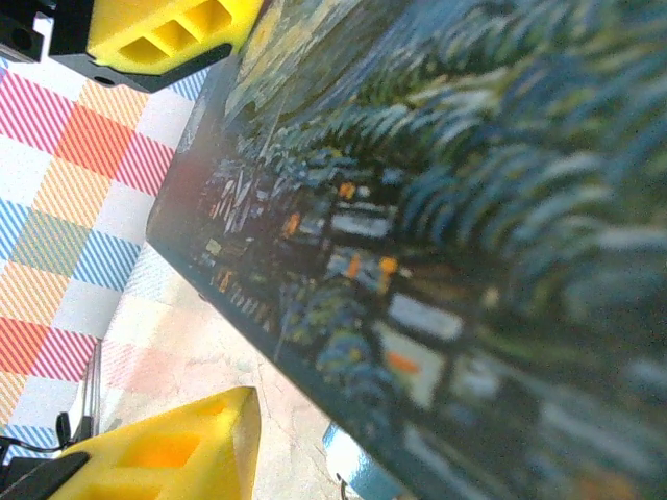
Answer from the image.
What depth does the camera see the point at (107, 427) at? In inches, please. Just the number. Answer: 16.3
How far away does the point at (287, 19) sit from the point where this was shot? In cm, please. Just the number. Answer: 9.7
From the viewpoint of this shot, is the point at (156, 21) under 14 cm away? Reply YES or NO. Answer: YES
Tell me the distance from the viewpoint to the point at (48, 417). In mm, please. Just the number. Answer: 686
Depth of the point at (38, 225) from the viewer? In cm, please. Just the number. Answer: 62.6
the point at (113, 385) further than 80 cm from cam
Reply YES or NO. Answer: NO
